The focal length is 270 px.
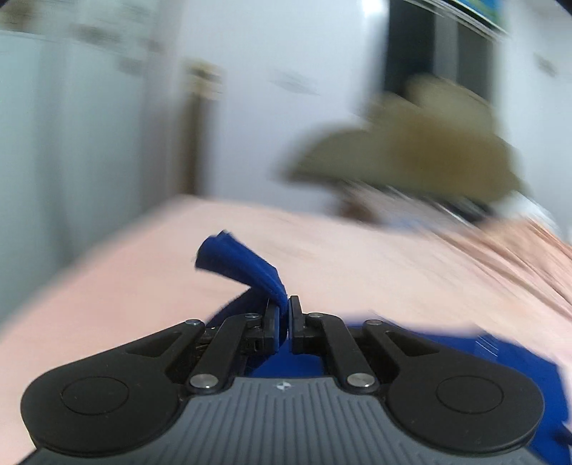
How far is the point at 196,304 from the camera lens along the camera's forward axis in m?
0.333

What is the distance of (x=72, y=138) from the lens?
626mm

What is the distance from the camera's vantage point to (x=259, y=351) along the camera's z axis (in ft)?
0.309

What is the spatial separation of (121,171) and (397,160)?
4.653 ft

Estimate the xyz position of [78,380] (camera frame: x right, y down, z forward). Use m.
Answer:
(-0.054, 0.038, 0.047)

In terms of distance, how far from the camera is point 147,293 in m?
0.331

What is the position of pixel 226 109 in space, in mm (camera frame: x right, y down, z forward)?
(-304, -665, 1268)

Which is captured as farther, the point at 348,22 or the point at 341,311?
the point at 348,22

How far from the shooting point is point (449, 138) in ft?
4.343

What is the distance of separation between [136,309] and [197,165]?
3.116ft

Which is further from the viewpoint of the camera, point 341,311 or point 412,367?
point 341,311

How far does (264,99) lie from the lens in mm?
1261

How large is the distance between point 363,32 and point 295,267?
144.0cm

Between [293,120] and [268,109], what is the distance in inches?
5.57

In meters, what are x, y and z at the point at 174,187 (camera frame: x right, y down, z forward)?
(-0.620, -0.275, 1.408)

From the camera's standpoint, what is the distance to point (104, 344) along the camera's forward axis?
0.230 meters

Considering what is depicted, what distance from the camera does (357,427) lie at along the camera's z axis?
0.142 ft

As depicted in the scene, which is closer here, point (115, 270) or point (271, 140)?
point (115, 270)

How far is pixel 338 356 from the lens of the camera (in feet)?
0.229

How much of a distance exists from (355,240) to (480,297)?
0.321 meters

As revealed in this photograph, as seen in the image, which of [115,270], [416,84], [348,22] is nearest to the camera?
[115,270]

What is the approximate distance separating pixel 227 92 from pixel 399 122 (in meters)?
0.948

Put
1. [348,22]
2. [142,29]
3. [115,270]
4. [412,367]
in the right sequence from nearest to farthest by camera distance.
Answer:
[412,367], [115,270], [142,29], [348,22]
